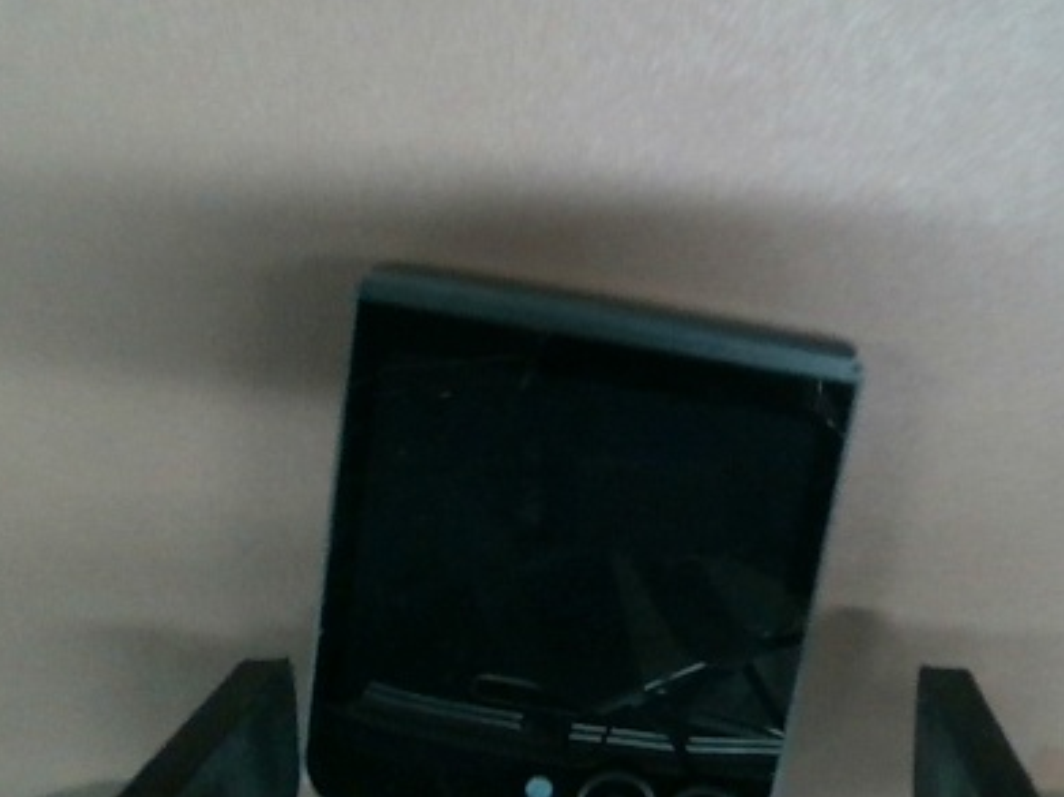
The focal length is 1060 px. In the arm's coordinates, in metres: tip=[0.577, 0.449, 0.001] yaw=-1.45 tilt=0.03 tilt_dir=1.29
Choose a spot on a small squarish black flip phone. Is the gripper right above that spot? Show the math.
Small squarish black flip phone: pixel (580, 575)
Where the gripper would land: (615, 689)
Gap right in the image: about -0.003 m
Gap up in the image: about 0.023 m
Image right, in the arm's axes = (cos(yaw), sin(yaw)) = (cos(-1.45), sin(-1.45)) = (0.121, -0.993)
Image up, in the arm's axes = (-sin(yaw), cos(yaw)) = (0.993, 0.121)
Move = gap right * image right + gap up * image up = -0.003 * (0.121, -0.993) + 0.023 * (0.993, 0.121) = (0.022, 0.006) m
Goal = tip + move = (0.577, 0.449) + (0.022, 0.006) = (0.599, 0.455) m
Length of the move = sqrt(0.022^2 + 0.006^2) = 0.023 m
Lined up (within 0.02 m)? 0.023 >= 0.02, so no
